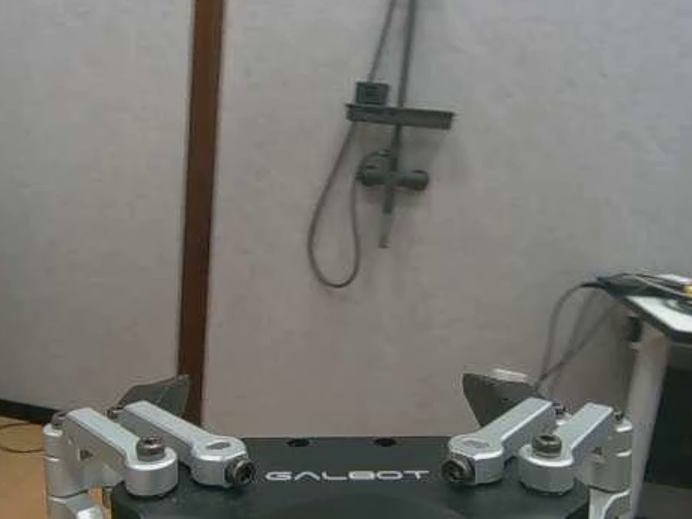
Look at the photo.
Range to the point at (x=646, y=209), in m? 1.61 m
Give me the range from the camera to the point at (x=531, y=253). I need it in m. 1.66 m
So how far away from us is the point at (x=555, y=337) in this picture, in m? 1.68 m
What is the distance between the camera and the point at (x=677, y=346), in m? 1.41 m
